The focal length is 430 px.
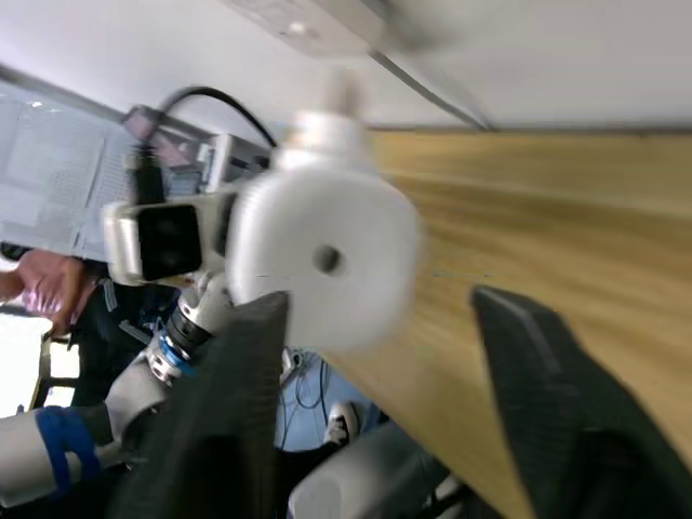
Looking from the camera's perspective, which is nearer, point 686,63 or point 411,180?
point 686,63

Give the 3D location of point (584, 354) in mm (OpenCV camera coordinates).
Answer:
(40, 15, 70)

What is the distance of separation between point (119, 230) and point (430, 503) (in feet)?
1.670

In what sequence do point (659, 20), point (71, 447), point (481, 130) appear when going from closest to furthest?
point (659, 20) → point (71, 447) → point (481, 130)

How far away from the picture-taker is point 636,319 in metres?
0.288

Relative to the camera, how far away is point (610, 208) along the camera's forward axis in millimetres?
315

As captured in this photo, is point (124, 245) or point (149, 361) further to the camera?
point (149, 361)

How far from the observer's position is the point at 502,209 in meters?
0.387

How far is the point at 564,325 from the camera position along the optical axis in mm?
77

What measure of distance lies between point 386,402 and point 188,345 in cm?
21.4

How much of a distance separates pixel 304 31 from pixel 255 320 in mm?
249

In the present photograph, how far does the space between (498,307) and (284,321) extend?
0.048 metres

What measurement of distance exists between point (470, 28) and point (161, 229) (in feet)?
0.745

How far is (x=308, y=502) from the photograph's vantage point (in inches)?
18.78

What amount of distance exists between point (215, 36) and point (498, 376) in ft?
1.528

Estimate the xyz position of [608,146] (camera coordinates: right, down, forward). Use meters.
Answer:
(0.204, -0.090, 0.326)

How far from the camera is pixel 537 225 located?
35.7cm

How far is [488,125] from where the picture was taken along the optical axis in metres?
0.412

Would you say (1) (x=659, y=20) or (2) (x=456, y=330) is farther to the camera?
(2) (x=456, y=330)

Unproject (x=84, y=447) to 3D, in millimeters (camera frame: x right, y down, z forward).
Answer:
(-210, 148, 334)

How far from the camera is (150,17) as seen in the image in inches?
17.41

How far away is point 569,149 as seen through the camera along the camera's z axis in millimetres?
349

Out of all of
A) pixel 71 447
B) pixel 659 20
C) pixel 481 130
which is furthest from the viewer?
pixel 481 130
